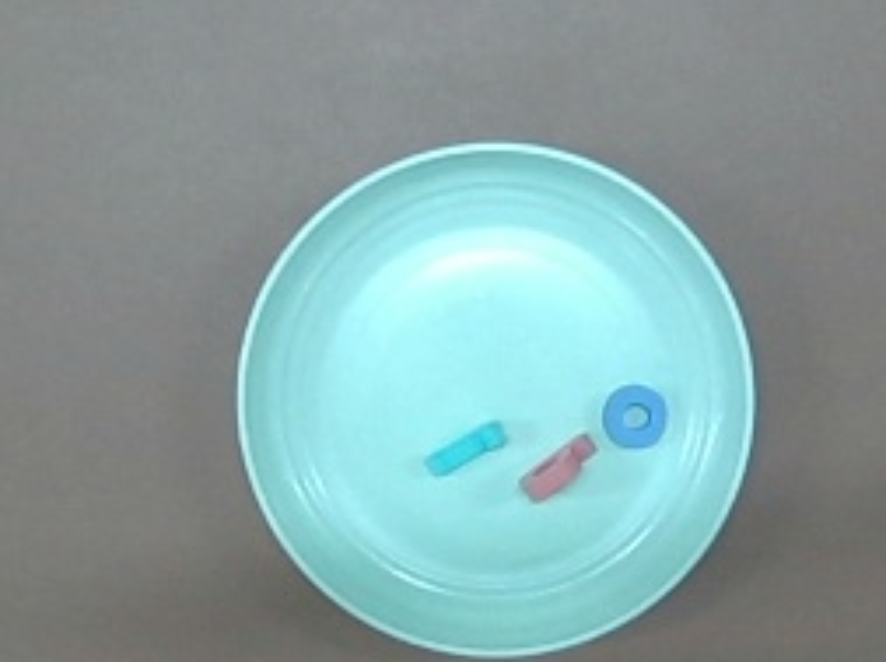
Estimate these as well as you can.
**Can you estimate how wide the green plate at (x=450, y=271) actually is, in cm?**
19.6 centimeters

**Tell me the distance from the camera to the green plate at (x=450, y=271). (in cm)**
53.1 centimeters

